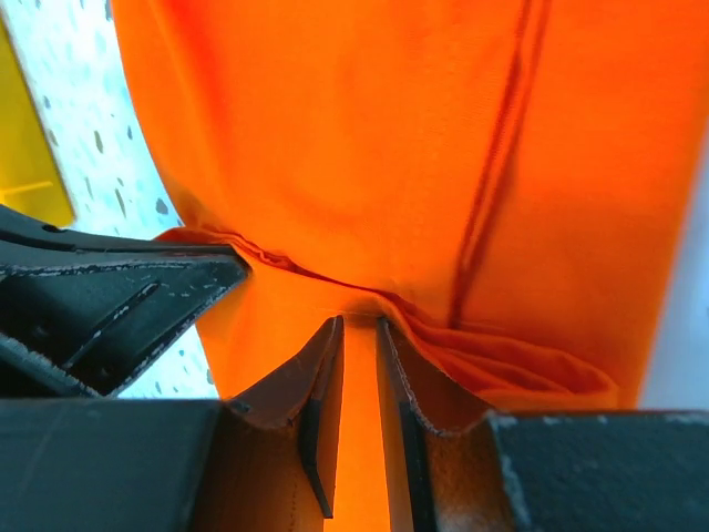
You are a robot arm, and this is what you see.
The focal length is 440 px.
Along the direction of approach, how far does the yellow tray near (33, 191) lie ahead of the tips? 237mm.
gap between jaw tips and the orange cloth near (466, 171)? 67mm.
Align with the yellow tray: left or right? Left.
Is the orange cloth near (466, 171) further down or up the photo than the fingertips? Up.
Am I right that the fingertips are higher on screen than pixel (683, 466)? Yes.
